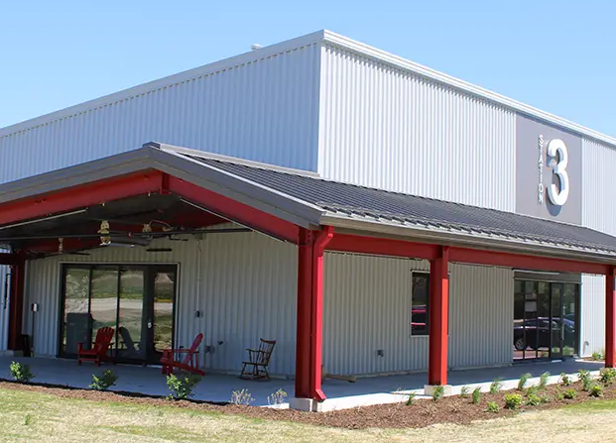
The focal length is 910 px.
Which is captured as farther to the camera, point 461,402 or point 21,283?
point 21,283

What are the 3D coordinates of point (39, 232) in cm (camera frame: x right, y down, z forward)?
(-590, 24, 2002)

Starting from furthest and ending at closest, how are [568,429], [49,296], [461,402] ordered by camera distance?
1. [49,296]
2. [461,402]
3. [568,429]

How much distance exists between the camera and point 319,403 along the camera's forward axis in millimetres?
12943

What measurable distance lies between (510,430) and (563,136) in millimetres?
16769

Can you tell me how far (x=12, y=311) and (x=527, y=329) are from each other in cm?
1346

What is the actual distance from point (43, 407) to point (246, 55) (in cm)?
1013

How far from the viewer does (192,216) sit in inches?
697

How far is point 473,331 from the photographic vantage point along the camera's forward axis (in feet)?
72.0

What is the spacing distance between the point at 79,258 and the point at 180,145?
3858 mm

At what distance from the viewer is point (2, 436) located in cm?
964

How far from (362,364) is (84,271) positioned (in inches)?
305

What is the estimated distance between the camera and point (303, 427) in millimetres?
11440

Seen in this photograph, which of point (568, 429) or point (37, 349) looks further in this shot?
point (37, 349)

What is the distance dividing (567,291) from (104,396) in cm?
1639

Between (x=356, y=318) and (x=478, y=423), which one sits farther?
(x=356, y=318)

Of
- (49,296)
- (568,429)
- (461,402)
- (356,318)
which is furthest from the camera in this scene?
(49,296)

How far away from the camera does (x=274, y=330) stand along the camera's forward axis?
18136 mm

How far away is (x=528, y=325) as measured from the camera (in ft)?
80.0

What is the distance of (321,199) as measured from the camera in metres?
13.4

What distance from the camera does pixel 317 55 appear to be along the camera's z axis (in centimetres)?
1839

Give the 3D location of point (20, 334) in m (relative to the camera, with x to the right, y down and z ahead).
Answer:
(-7.42, 2.91, 23.63)

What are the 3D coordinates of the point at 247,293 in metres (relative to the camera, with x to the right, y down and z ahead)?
(-1.23, 1.47, 18.64)
